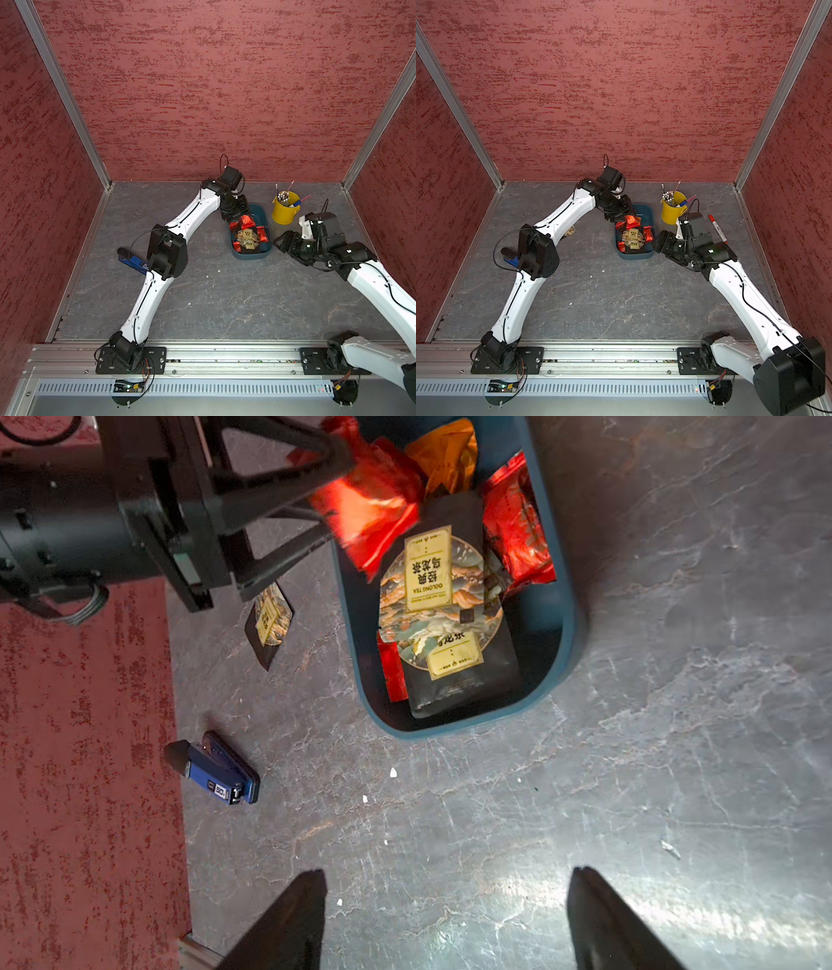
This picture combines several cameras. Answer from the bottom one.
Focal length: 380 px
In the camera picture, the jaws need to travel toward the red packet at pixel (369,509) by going up.
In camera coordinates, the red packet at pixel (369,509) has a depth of 21.5 centimeters.
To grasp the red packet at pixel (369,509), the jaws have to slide left.
